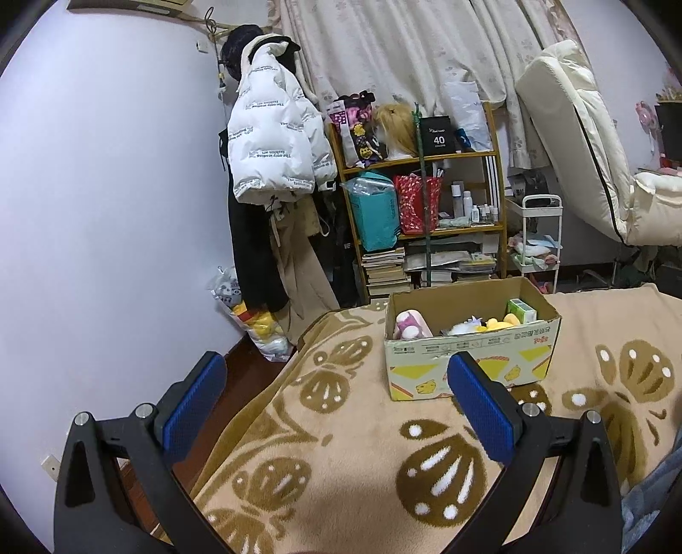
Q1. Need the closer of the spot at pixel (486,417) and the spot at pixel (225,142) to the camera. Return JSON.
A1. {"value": "spot at pixel (486,417)"}

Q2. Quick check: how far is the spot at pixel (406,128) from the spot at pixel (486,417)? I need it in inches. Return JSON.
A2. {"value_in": 44.3}

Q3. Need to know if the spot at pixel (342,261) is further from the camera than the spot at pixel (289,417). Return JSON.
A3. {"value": true}

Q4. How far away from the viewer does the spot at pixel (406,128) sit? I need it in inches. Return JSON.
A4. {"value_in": 37.2}

